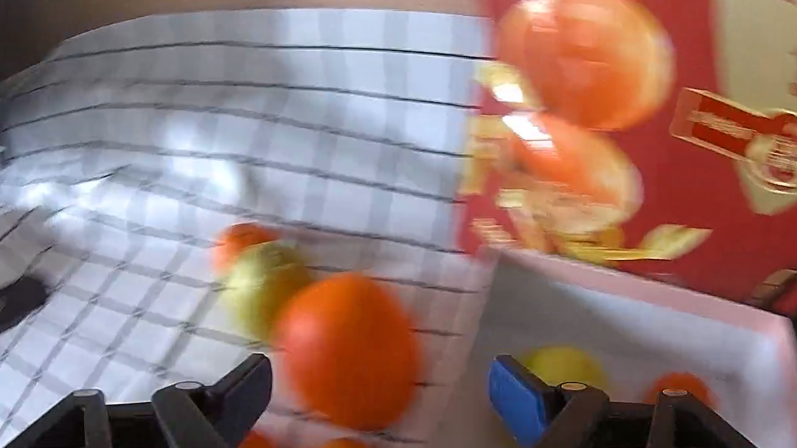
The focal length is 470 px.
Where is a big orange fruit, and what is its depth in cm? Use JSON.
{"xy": [347, 340], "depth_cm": 20.0}
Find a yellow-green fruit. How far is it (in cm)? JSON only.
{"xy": [271, 272], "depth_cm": 23.8}
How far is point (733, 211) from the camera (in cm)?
18.7
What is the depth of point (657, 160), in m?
0.197
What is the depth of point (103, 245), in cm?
34.7
